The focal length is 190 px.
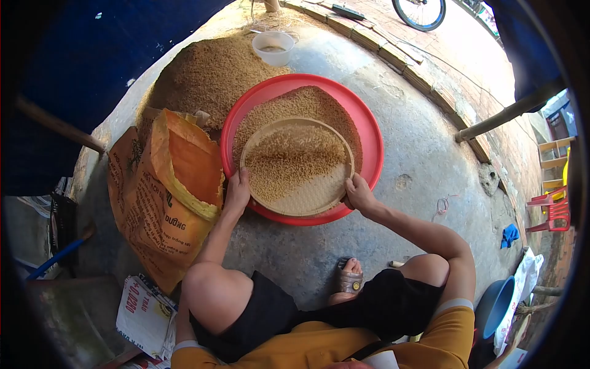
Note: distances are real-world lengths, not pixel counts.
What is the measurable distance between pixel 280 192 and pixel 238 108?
284 millimetres

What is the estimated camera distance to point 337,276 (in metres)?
0.54

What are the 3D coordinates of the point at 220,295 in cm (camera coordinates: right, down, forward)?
(-9.5, 14.8, 20.4)

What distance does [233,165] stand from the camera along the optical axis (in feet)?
1.67

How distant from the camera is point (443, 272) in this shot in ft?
0.66

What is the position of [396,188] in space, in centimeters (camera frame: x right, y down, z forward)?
(38.1, 1.8, 62.6)

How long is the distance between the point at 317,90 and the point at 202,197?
1.684 feet

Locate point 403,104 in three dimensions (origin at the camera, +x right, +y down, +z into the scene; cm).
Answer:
(50.9, -36.3, 70.5)

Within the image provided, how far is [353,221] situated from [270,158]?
0.35 meters

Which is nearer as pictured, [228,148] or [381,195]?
[228,148]

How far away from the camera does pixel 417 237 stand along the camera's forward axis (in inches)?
11.97

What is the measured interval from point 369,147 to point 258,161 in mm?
339

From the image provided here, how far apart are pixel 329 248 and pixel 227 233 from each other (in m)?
0.35

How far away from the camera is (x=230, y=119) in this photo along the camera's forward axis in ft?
1.64

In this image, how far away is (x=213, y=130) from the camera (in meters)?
0.59

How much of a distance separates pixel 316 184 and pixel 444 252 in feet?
1.07

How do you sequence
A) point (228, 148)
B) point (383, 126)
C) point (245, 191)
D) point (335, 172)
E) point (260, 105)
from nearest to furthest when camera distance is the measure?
point (245, 191) → point (335, 172) → point (228, 148) → point (260, 105) → point (383, 126)

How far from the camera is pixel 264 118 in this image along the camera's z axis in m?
0.53

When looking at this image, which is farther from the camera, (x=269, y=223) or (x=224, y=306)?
(x=269, y=223)

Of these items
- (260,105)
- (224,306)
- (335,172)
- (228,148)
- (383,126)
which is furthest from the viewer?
(383,126)

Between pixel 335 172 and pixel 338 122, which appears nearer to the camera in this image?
pixel 335 172

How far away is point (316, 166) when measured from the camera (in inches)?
17.46

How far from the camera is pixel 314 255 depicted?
573mm
